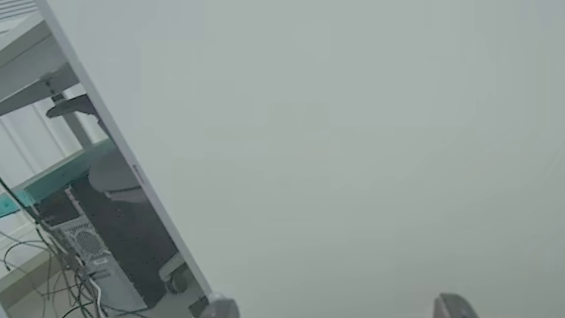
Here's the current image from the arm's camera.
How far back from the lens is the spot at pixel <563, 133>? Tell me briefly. 462 millimeters from the camera.
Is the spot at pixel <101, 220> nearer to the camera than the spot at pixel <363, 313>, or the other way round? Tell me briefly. the spot at pixel <363, 313>
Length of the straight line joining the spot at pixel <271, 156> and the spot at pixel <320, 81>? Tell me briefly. I'd say 124 millimeters.
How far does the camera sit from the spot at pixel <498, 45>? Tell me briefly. Maybe 461 millimeters.
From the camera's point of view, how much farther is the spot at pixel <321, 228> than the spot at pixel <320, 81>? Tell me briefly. Roughly 91 millimeters.
